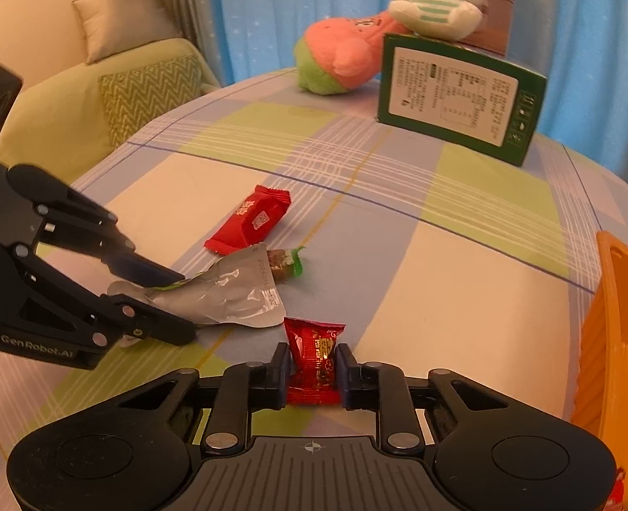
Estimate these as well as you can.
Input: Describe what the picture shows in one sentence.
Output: Two black robot grippers reach over a checked tablecloth with small wrapped packets on it, with a green box, a plush toy and an orange container around the table and a sofa and blue curtain behind.
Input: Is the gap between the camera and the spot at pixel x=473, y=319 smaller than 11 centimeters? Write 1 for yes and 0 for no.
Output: 0
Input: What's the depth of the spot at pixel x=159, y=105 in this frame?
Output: 96.6 centimeters
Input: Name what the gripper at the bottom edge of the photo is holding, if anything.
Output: A small red packet.
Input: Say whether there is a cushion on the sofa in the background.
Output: Yes, there is a cushion on the sofa.
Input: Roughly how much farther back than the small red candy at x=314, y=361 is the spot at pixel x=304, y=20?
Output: 64.0 centimeters
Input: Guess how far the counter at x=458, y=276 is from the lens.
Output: 21.0 centimeters
